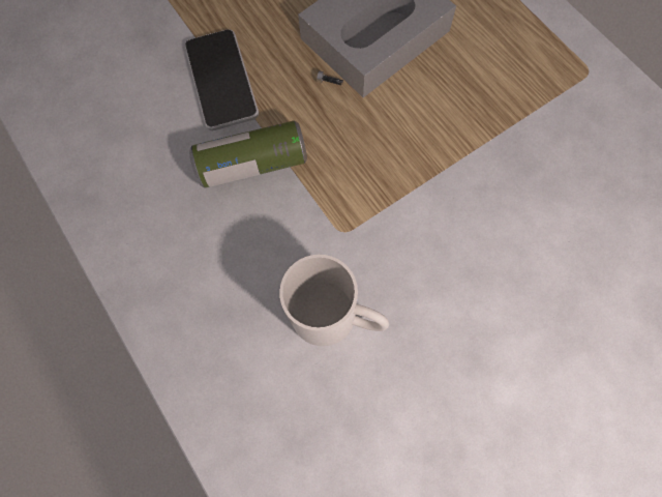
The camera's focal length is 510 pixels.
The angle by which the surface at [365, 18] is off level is 90°.
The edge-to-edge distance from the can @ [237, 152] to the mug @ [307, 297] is 14.4 cm.
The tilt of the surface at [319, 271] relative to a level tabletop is 90°.
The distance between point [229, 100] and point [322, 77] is 12.6 cm.
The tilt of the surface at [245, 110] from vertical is 90°.
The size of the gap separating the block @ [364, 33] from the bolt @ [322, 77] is 0.5 cm.
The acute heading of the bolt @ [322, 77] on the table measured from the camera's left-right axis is 18°.
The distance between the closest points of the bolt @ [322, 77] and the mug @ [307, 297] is 26.6 cm.
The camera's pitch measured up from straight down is 18°.
